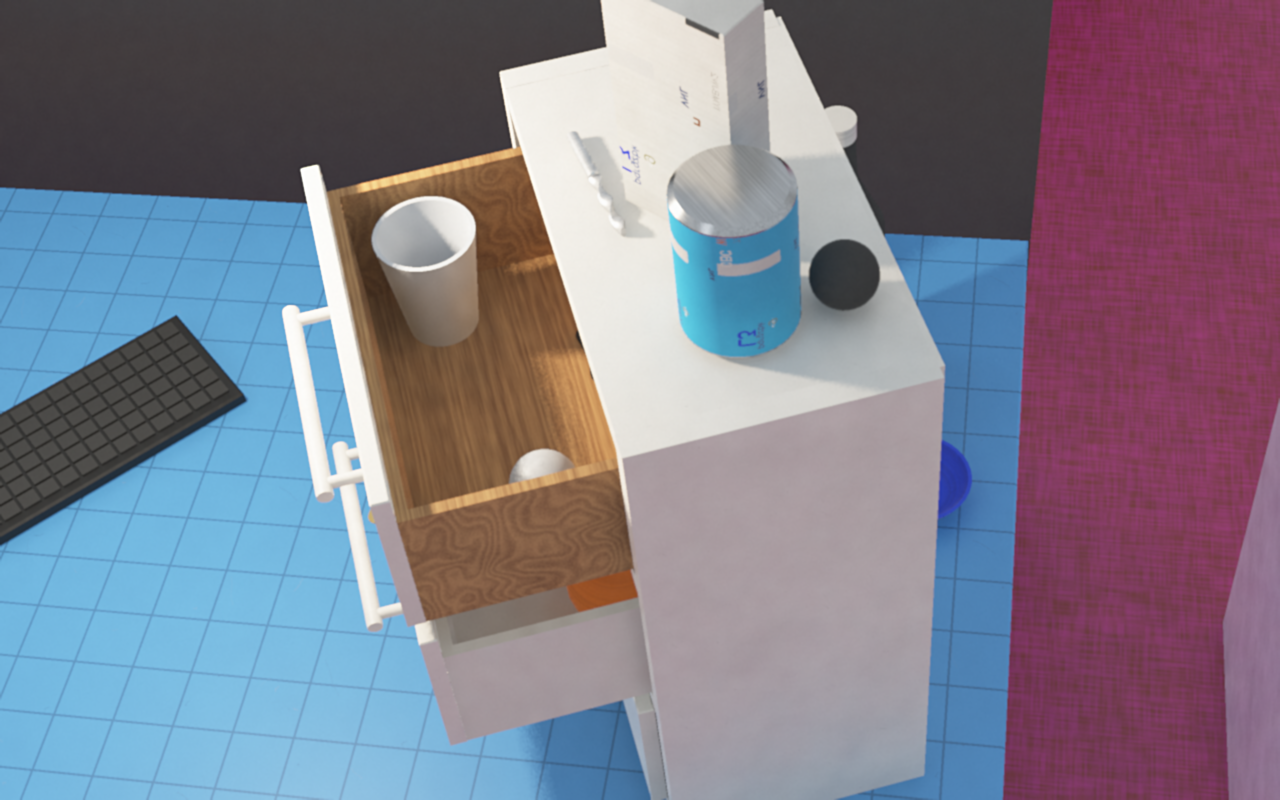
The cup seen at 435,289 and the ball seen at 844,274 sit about 0.32 m from each other.
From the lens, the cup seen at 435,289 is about 1.35 m away.
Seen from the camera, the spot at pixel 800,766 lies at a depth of 1.46 m.
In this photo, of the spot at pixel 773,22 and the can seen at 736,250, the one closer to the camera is the can seen at 736,250.
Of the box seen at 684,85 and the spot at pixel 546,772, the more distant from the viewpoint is the spot at pixel 546,772.
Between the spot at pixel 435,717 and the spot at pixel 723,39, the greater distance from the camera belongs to the spot at pixel 435,717.
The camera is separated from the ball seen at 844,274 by 1.17 m.
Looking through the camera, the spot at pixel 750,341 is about 1.16 m away.
